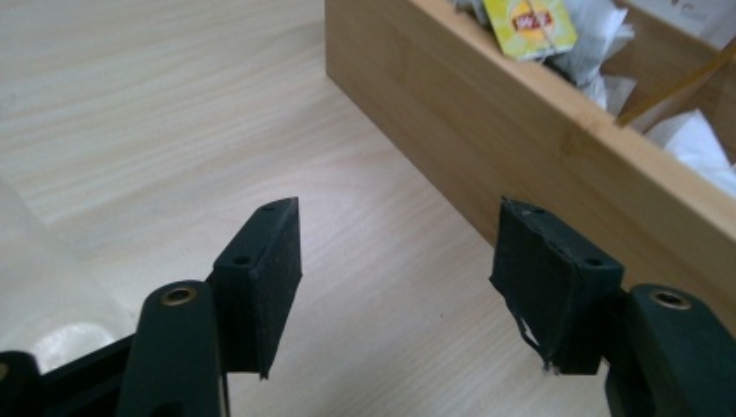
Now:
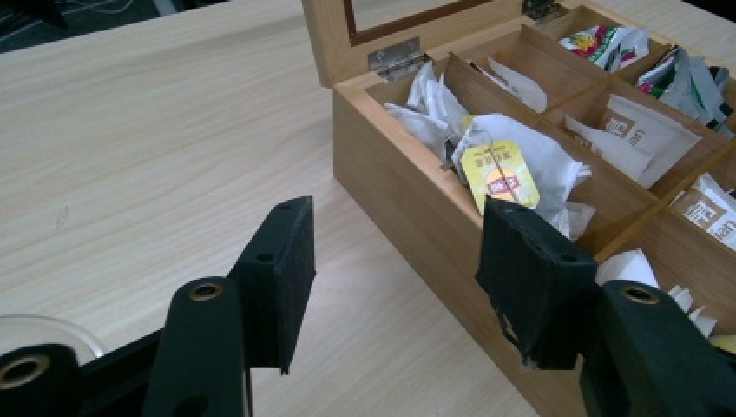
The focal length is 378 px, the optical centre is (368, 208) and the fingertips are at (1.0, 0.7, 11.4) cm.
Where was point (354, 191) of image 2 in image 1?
[348, 85]
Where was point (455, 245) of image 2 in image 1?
[474, 112]
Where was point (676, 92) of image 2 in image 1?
out of view
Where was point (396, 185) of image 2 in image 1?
[397, 51]
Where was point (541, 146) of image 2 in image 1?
out of view
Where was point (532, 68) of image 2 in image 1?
out of view
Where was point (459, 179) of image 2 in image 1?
[477, 21]
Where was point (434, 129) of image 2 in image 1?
out of view
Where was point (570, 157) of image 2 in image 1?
[612, 4]
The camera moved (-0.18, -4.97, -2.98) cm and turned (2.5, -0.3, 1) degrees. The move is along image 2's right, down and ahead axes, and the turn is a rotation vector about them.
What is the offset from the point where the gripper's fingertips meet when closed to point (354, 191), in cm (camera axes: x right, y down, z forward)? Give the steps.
Match in image 1: (348, 85)
Lens distortion: small
With the camera's turn undone = (348, 85) rotated by (-2.5, 0.3, -1) degrees = (348, 103)
Shift in y = 103 − 191 = -88 px
Pixels from centre = 103 − 208 = -105 px
Depth = (focal length × move down − pixels from centre × move ahead) / shift = (378 × (-4.97) − (-105) × (-2.98)) / (-88) = (-1878.66 − 312.9) / (-88) = -2191.56 / (-88) = 24.9 cm
Right of the camera = (x − centre x) × depth / focal length = (354 − 368) × 24.9 / 378 = -0.9 cm
Down from the camera = (y − centre y) × depth / focal length = (191 − 208) × 24.9 / 378 = -1.1 cm
Offset = (right, down, depth) − fingertips = (-0.9, -1.1, 24.9) − (1.0, 0.7, 11.4) = (-1.9, -1.8, 13.5) cm
Would the fingertips close on that exact spot? no
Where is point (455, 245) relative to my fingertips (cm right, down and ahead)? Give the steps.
Match in image 1: (474, 112)
Lens distortion: small
With the camera's turn undone = (474, 112) rotated by (-2.5, 0.3, -1) degrees = (474, 127)
Shift in y = 127 − 245 = -118 px
Pixels from centre = 127 − 208 = -81 px
Depth = (focal length × move down − pixels from centre × move ahead) / shift = (378 × (-4.97) − (-81) × (-2.98)) / (-118) = (-1878.66 − 241.38) / (-118) = -2120.04 / (-118) = 18.0 cm
Right of the camera = (x − centre x) × depth / focal length = (455 − 368) × 18.0 / 378 = 4.1 cm
Down from the camera = (y − centre y) × depth / focal length = (245 − 208) × 18.0 / 378 = 1.8 cm
Offset = (right, down, depth) − fingertips = (4.1, 1.8, 18.0) − (1.0, 0.7, 11.4) = (3.1, 1.1, 6.6) cm
Would the fingertips close on that exact spot? no
